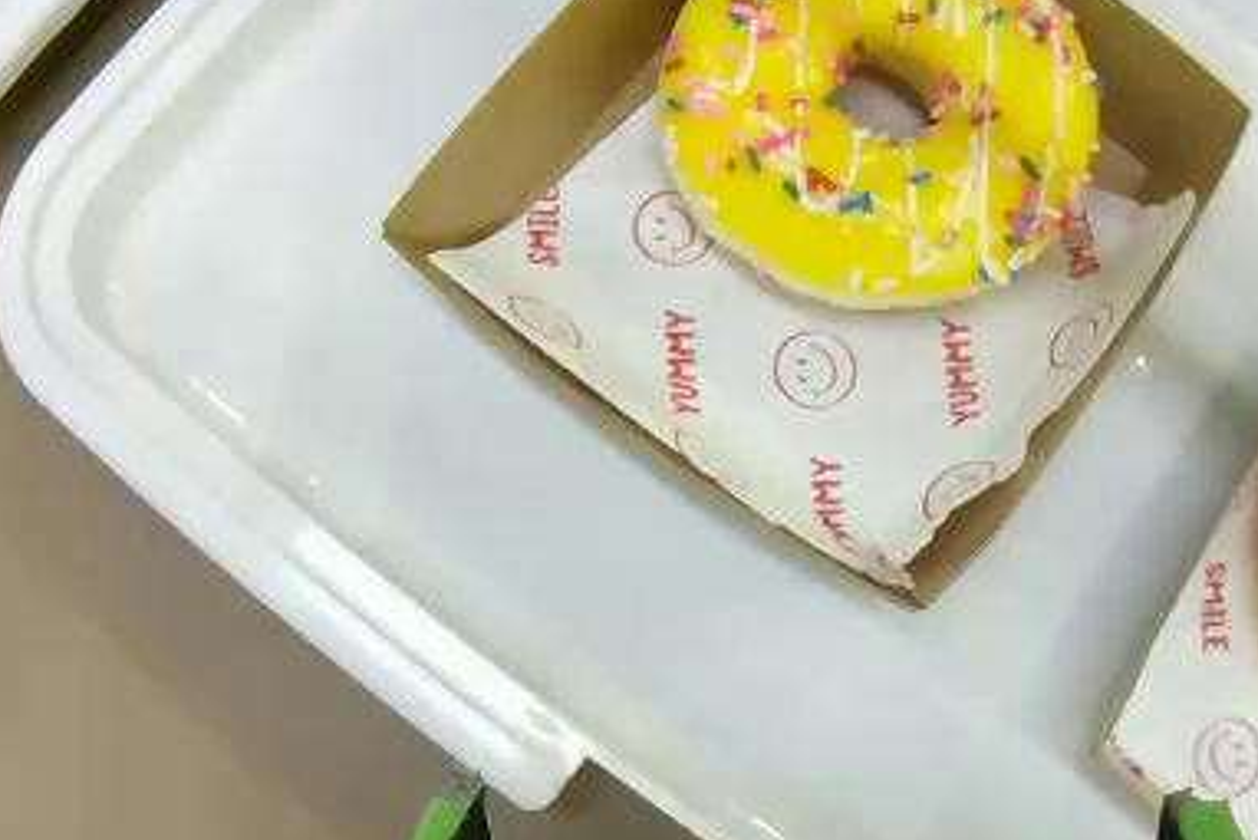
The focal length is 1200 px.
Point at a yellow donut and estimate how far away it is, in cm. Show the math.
Location: (857, 215)
Endpoints: (682, 10), (1067, 203)
Apparent size = sqrt((1067 - 682)^2 + (203 - 10)^2) = 431 px
Physical size ≈ 8.9 cm
Depth = focal length * physical size / apparent size = 1200 * 8.9 / 431 = 24.8 cm
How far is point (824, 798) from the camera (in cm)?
23.6
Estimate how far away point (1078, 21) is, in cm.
25.1
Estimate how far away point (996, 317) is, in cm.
24.9
